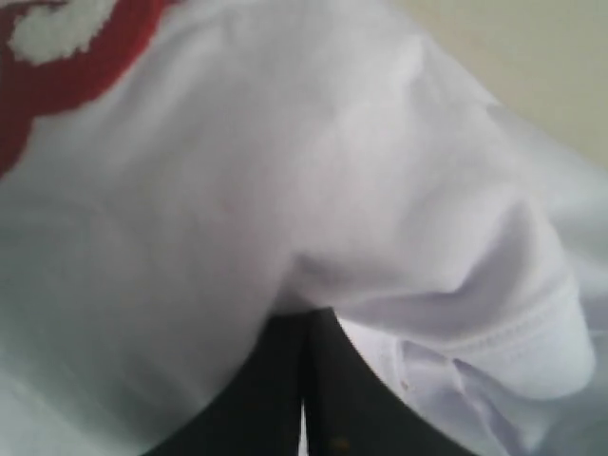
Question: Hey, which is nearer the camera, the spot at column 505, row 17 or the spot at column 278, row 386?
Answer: spot at column 278, row 386

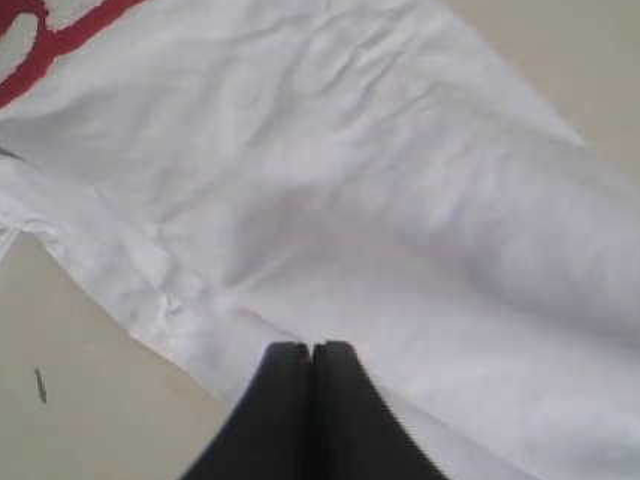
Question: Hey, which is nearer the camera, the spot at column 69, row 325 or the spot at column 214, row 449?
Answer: spot at column 214, row 449

